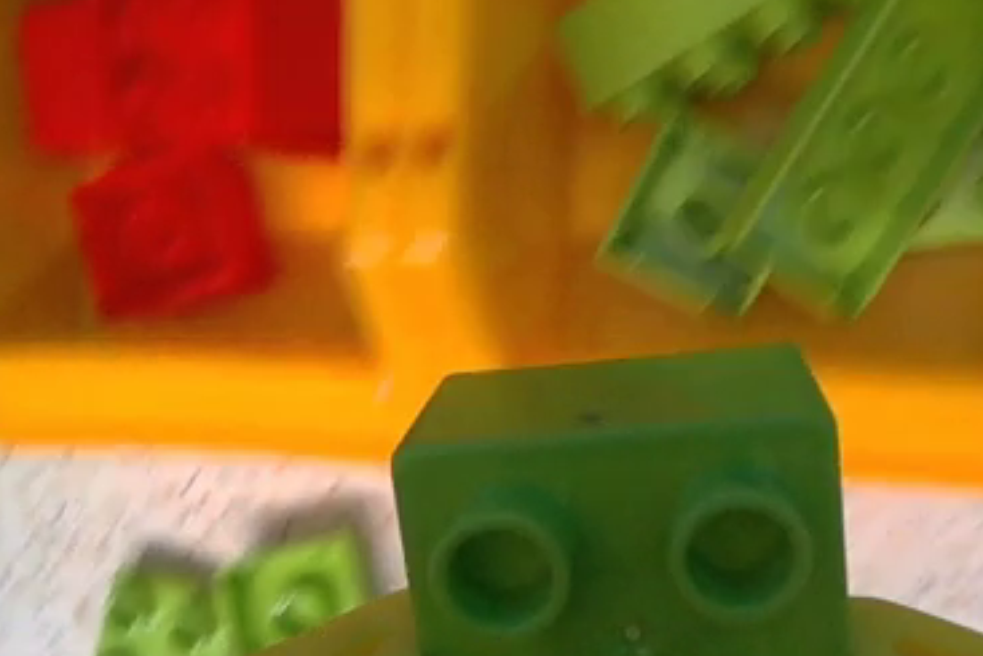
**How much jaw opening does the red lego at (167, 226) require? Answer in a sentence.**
The real width of the red lego at (167, 226) is roughly 3.7 centimetres.

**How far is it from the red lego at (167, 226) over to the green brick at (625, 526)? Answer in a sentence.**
The distance from the red lego at (167, 226) to the green brick at (625, 526) is 18.1 centimetres.

